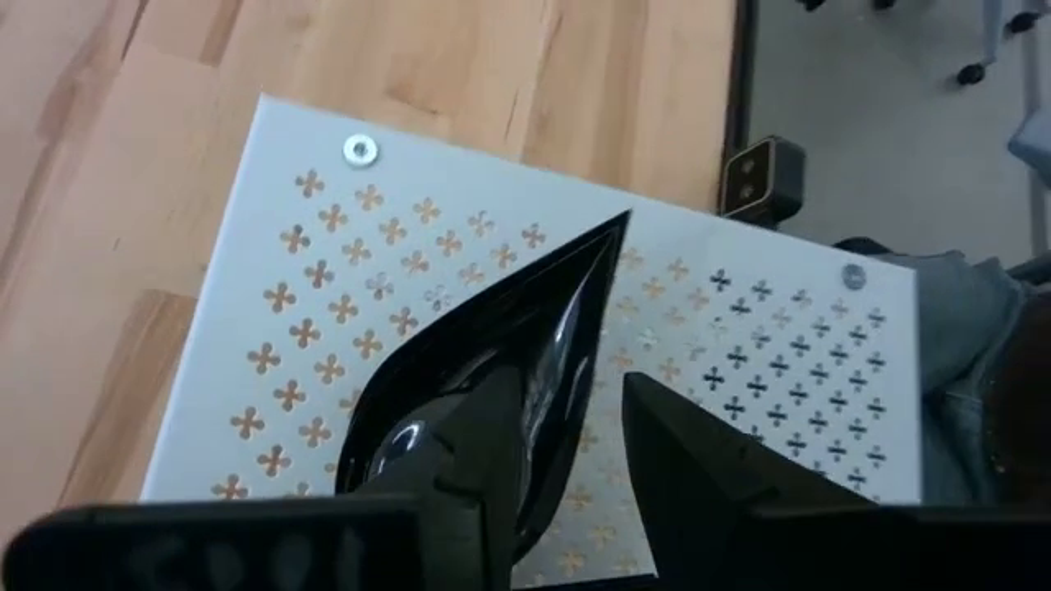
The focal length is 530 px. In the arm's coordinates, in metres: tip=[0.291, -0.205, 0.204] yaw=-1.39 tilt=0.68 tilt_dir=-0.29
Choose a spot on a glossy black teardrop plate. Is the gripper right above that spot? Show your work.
Glossy black teardrop plate: at (527, 325)
Spot straight below the gripper: (547, 398)
Gap right in the picture ≈ -0.003 m
Gap up in the picture ≈ 0.018 m
Picture right, in the arm's axes = (cos(yaw), sin(yaw)) = (cos(-1.39), sin(-1.39)) = (0.180, -0.984)
Picture up, in the arm's axes = (-sin(yaw), cos(yaw)) = (0.984, 0.180)
Move = gap right × picture right + gap up × picture up = -0.003 × (0.180, -0.984) + 0.018 × (0.984, 0.180) = (0.017, 0.006) m
Goal = tip + move = (0.291, -0.205) + (0.017, 0.006) = (0.308, -0.199) m
Length of the move = √(0.017² + 0.006²) = 0.018 m
Lined up (within 0.02 m)? 0.018 < 0.02, so yes
